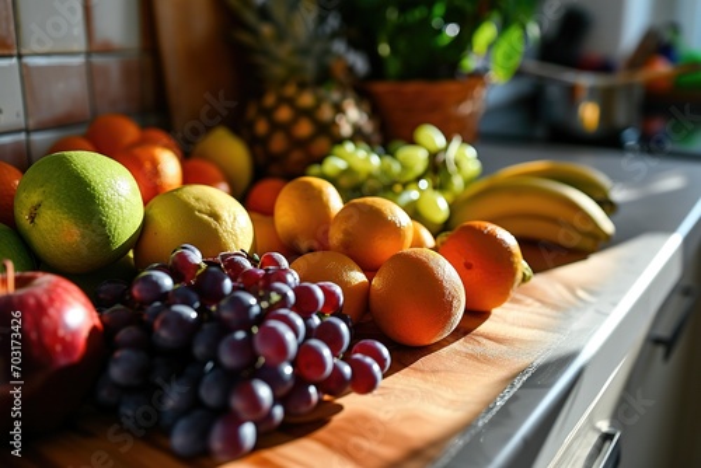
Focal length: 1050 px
Prompt: Tell me the distance from the viewpoint to the terracotta flower pot at 428,105.
(a) 124.6 centimetres
(b) 672.6 centimetres
(c) 218.6 centimetres
(d) 383.4 centimetres
Response: (a)

Prompt: From this photo, how wide is the banana at 530,203?
(a) 3.7 centimetres
(b) 2.4 centimetres
Response: (a)

Prompt: How wide must the gripper open to fit around the bunch of purple grapes at 227,351?
(a) 18.2 centimetres
(b) 35.7 centimetres
(c) 9.2 centimetres
Response: (a)

